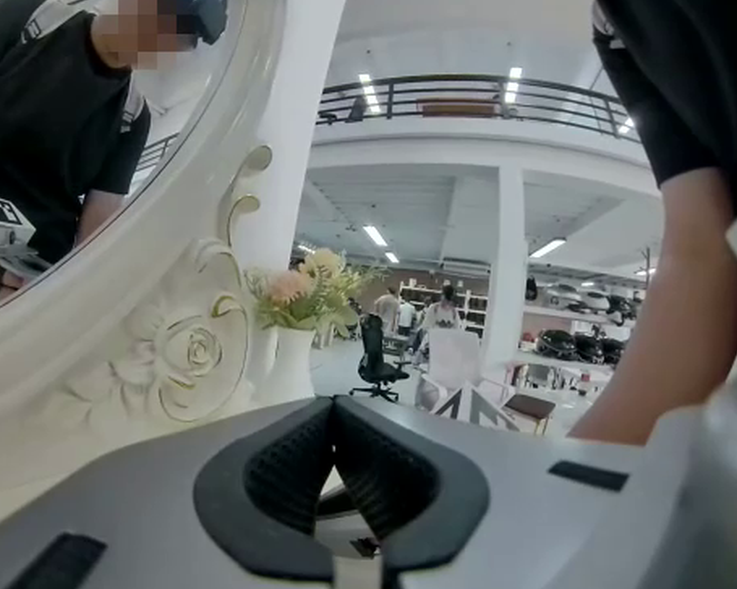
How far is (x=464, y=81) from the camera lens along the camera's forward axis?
2288 millimetres

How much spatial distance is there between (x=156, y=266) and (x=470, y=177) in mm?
2850

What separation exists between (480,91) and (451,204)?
1.460m

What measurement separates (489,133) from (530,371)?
85.36 inches

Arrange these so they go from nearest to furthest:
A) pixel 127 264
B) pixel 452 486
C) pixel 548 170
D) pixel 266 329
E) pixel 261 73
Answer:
1. pixel 452 486
2. pixel 127 264
3. pixel 261 73
4. pixel 266 329
5. pixel 548 170

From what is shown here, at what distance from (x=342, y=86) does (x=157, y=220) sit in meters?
3.603

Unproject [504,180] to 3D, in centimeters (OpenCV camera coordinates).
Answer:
(122.1, -98.5, 193.1)

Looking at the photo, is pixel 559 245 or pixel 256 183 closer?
pixel 256 183

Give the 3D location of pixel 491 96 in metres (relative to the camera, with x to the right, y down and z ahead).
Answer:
(1.528, -2.295, 2.278)

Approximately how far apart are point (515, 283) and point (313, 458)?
2.130m

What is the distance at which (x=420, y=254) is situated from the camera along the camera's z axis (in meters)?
4.568

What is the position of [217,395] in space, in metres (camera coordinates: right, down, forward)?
(-0.160, 0.113, 0.224)

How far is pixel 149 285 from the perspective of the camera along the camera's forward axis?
0.441 ft

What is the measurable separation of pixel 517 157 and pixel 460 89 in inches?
49.90

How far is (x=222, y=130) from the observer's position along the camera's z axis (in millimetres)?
170

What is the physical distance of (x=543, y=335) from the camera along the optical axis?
1906mm

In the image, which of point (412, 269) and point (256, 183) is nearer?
point (256, 183)

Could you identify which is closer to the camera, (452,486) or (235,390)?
(452,486)

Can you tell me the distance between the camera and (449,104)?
237.1cm

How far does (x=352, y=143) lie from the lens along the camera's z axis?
2.361 meters

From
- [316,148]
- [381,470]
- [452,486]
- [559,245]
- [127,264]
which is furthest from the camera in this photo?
[559,245]

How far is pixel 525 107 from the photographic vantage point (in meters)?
2.146

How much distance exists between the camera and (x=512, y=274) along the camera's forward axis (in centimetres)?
185.4
